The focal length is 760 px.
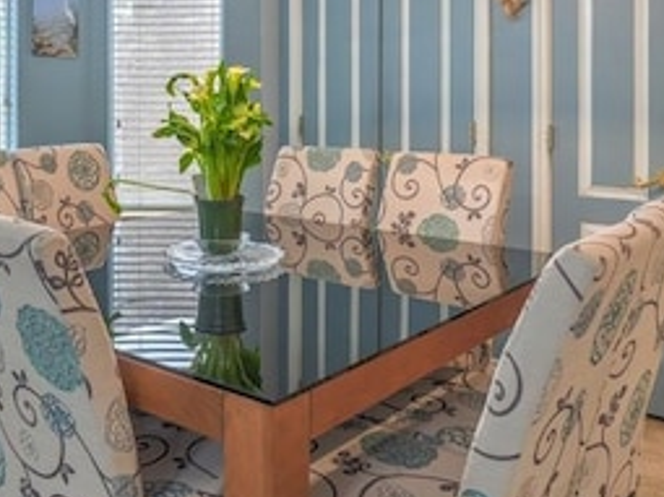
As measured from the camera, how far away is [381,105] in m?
3.72

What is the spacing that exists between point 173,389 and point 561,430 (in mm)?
632

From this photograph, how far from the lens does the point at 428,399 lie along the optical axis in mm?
1995

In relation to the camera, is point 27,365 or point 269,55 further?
point 269,55

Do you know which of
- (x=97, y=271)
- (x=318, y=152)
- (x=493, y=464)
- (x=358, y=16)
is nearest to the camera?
(x=493, y=464)

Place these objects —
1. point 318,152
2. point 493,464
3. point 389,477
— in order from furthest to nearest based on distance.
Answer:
1. point 318,152
2. point 389,477
3. point 493,464

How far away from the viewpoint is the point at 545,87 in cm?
327

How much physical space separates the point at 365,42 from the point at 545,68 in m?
0.89

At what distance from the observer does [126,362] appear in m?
1.43

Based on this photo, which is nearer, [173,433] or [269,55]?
[173,433]

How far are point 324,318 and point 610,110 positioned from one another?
1967 millimetres

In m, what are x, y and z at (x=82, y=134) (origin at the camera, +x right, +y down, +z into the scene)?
(-1.32, -0.60, 3.83)

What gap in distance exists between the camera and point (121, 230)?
8.68 ft

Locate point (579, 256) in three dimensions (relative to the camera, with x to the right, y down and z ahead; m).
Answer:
(0.31, 0.00, 1.06)

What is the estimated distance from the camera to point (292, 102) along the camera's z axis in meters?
4.01

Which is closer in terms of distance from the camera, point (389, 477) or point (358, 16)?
point (389, 477)

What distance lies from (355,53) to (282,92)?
19.3 inches

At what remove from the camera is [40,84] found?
11.8 ft

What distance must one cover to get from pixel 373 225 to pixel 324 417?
1582mm

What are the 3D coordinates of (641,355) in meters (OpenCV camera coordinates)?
(0.55, 0.18, 1.54)

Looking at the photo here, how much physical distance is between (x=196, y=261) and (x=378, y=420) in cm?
64

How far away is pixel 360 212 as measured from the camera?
110 inches

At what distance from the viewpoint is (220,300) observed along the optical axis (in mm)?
1801
